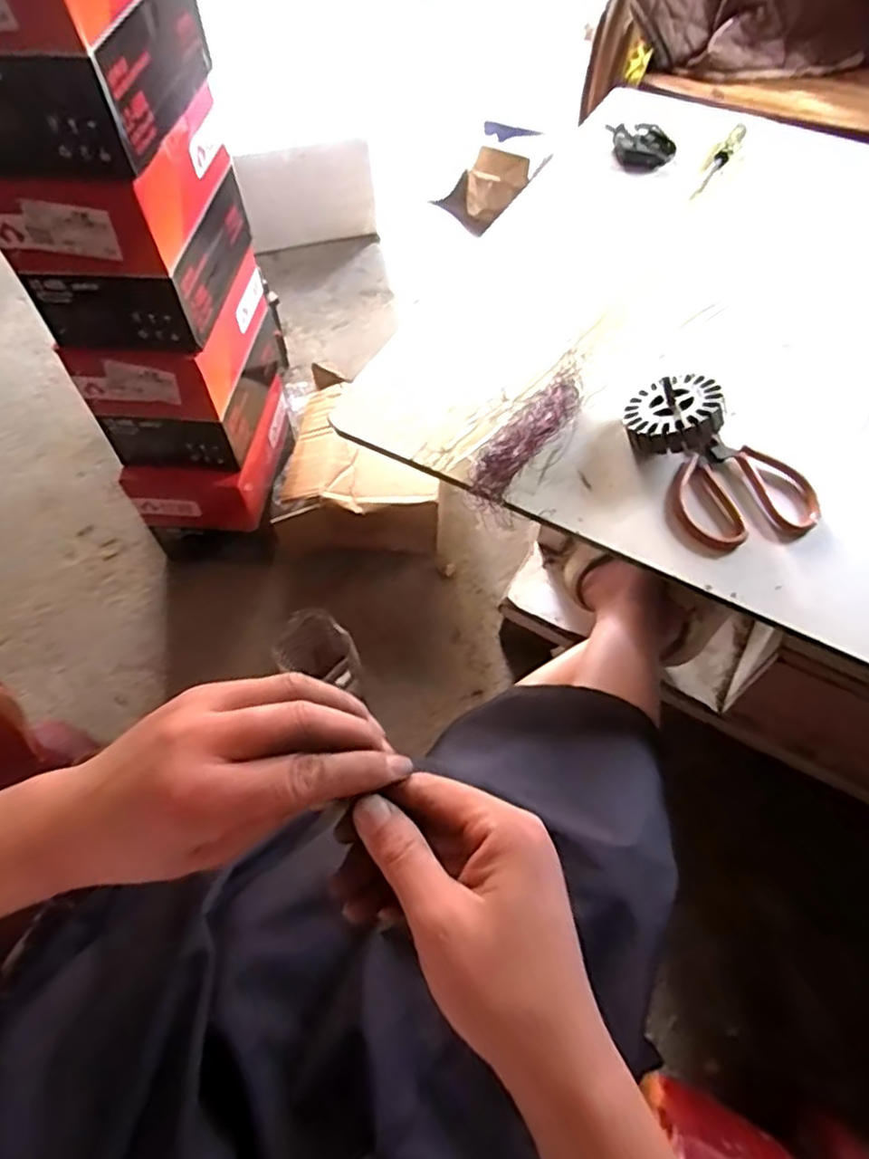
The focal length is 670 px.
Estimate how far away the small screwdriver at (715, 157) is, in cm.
87.6
